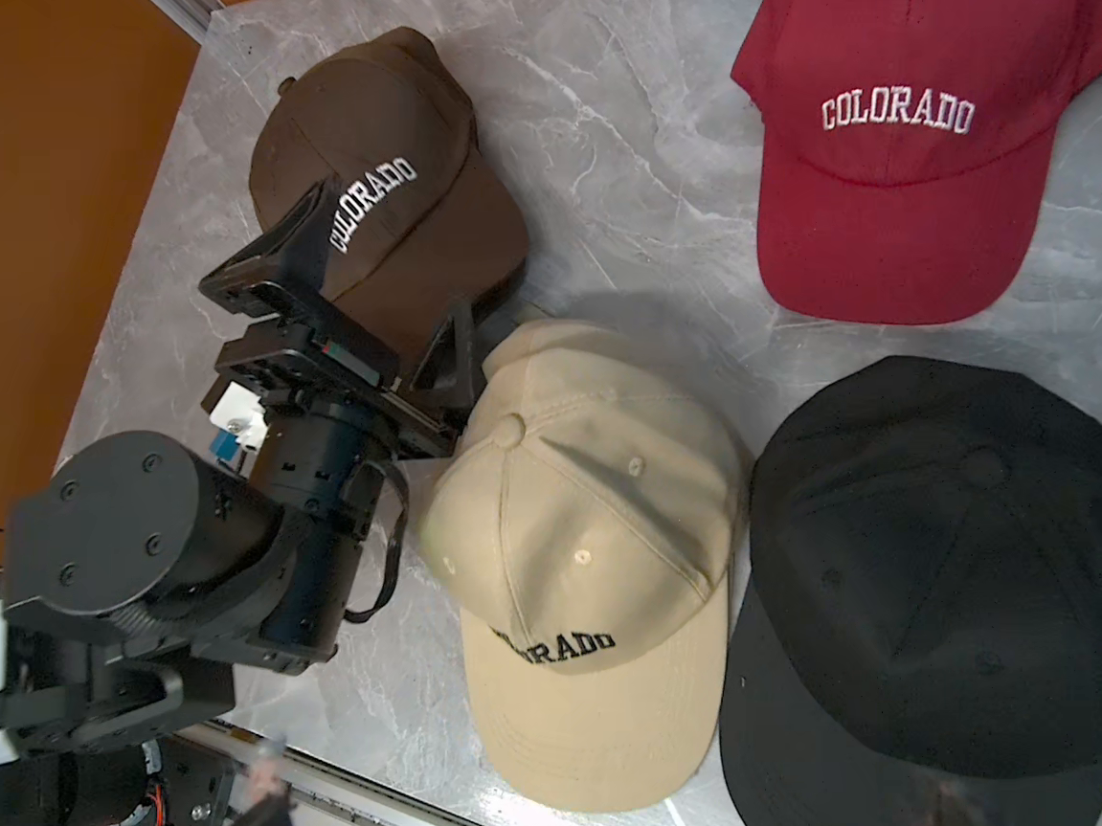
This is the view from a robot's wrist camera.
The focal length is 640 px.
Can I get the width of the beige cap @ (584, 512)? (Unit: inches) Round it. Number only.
6
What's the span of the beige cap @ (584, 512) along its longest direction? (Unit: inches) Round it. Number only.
11
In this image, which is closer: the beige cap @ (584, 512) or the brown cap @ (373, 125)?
beige cap
